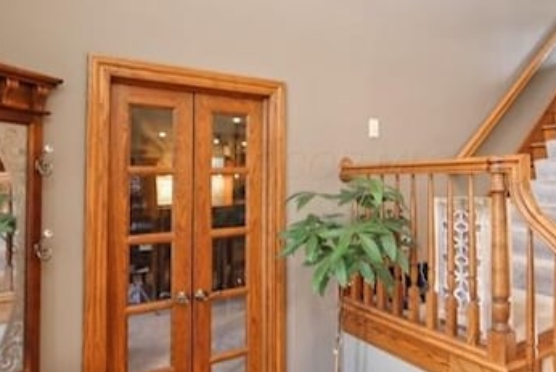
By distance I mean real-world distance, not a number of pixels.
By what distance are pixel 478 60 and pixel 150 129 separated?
2668 millimetres

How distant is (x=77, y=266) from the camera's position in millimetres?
2178

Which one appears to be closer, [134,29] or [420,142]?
[134,29]

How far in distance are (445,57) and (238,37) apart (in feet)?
5.68

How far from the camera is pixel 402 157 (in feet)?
10.0

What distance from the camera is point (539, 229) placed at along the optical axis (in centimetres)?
155

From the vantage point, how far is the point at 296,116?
105 inches

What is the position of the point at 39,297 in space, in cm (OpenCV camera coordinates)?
(-96, 45, 206)

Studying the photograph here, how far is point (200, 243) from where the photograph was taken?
2524 millimetres

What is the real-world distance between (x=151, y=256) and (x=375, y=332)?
1276 millimetres

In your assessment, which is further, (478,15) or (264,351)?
(478,15)

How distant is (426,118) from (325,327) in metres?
1.66

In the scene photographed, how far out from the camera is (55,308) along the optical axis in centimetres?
214

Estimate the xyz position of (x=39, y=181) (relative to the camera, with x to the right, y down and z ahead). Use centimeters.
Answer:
(-97, -3, 205)

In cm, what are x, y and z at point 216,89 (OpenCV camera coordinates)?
(-31, -53, 247)

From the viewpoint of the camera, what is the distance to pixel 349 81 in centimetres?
284

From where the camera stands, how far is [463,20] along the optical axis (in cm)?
338

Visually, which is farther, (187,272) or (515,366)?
(187,272)

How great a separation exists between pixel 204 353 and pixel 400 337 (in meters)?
1.07

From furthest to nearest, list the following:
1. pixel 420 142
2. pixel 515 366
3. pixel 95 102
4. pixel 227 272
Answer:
1. pixel 420 142
2. pixel 227 272
3. pixel 95 102
4. pixel 515 366

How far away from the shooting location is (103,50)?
2.20 metres

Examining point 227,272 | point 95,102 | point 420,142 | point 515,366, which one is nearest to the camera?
point 515,366

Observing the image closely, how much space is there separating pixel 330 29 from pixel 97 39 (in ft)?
4.42
